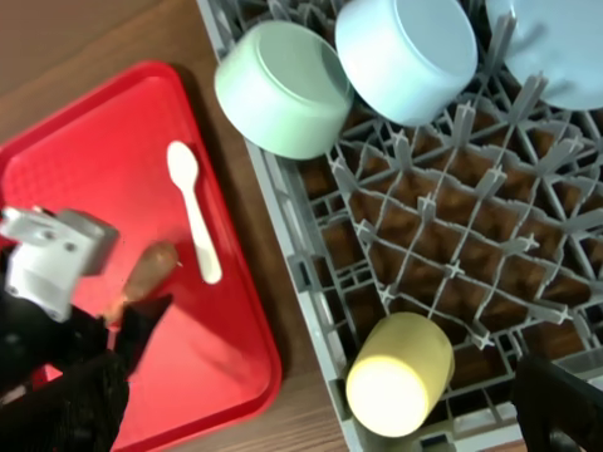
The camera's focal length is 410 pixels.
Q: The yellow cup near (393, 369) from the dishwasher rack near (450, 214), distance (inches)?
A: 6.3 inches
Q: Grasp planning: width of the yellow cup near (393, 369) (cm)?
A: 6.5 centimeters
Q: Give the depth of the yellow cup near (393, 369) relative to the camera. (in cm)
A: 27.7 centimeters
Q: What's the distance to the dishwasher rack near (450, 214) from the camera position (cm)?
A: 37.3 centimeters
